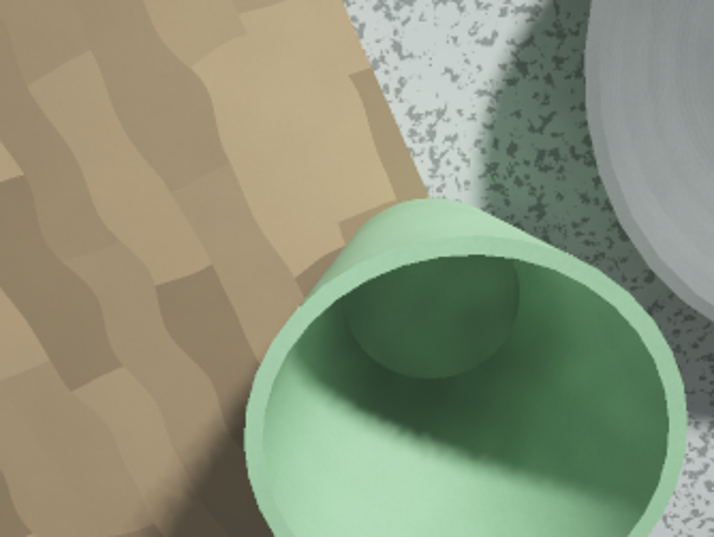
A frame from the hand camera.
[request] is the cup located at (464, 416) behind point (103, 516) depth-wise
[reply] No
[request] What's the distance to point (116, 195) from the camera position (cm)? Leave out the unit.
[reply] 19.1
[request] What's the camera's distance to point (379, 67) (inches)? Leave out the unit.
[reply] 7.2
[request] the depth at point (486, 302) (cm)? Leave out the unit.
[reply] 19.3
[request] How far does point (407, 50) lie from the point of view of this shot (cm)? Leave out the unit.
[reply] 18.1
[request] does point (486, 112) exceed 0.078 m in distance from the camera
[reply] Yes
